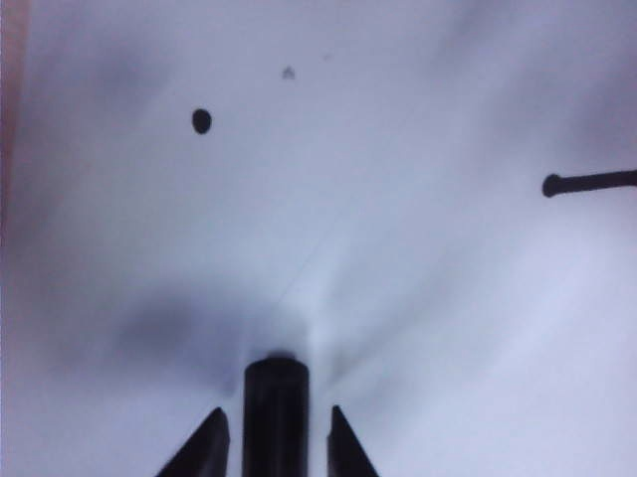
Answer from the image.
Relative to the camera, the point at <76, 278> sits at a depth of 108 millimetres.
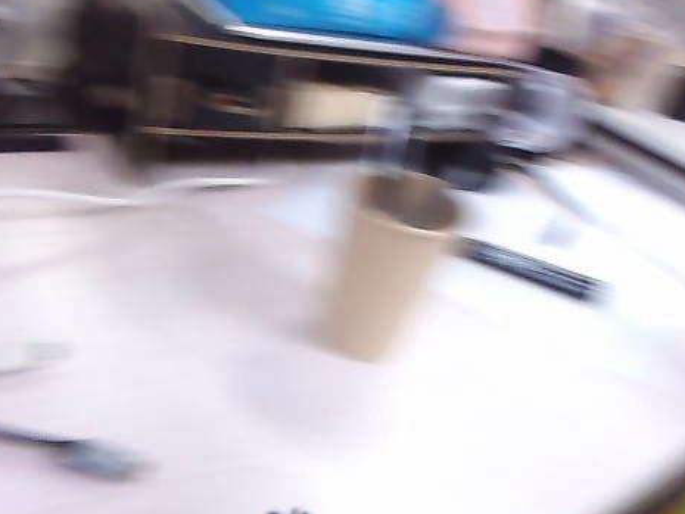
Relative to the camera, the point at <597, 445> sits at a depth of 366 millimetres.
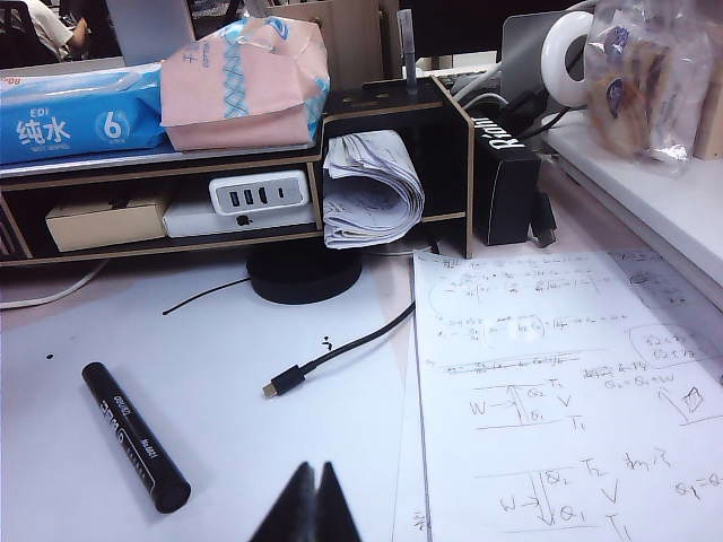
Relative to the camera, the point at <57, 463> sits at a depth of 296 millimetres.
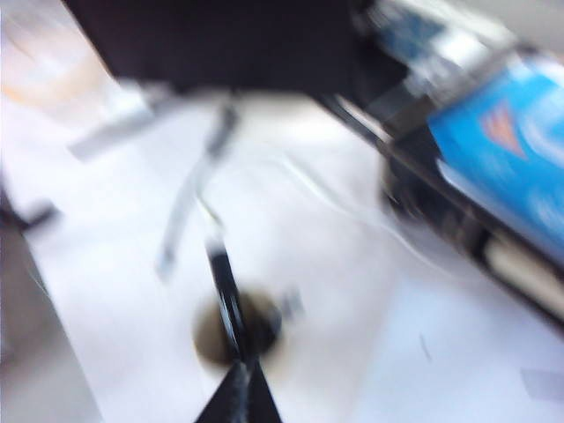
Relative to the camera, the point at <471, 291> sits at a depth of 391 millimetres.
